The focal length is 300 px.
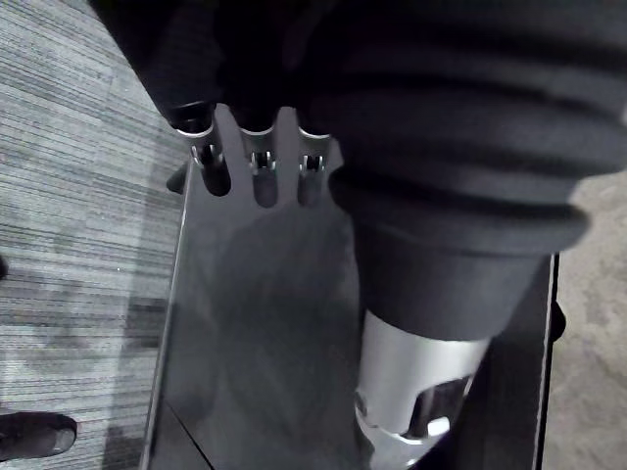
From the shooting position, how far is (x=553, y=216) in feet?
0.18

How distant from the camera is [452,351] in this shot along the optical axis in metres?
0.07

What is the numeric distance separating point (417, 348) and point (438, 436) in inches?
1.29

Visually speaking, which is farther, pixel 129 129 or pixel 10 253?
pixel 129 129

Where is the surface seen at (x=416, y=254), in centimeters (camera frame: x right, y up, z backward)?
(1.9, -0.2, -6.0)

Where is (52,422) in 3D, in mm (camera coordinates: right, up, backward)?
(-440, -292, -478)

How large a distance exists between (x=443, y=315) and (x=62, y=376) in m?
0.68

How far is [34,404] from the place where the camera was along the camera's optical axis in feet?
1.59

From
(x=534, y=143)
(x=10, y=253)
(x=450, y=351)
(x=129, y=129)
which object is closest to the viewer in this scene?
(x=534, y=143)

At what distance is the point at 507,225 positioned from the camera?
54 mm

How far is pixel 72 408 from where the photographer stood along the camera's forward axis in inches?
20.36

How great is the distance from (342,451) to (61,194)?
60.5cm

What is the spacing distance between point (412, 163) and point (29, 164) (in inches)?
25.44

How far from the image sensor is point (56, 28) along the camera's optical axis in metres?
0.48

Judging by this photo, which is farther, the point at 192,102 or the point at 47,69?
the point at 47,69

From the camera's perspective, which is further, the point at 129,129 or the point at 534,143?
the point at 129,129

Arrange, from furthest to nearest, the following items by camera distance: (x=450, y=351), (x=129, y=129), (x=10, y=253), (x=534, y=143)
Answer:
(x=129, y=129) > (x=10, y=253) > (x=450, y=351) > (x=534, y=143)

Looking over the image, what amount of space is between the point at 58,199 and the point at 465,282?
644mm

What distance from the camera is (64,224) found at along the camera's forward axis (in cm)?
50.0

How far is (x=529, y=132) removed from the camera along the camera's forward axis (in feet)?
0.15

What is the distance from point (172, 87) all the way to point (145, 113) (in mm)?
615

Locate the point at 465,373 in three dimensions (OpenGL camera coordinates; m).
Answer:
(0.035, -0.032, -0.073)

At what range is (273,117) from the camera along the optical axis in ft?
0.37
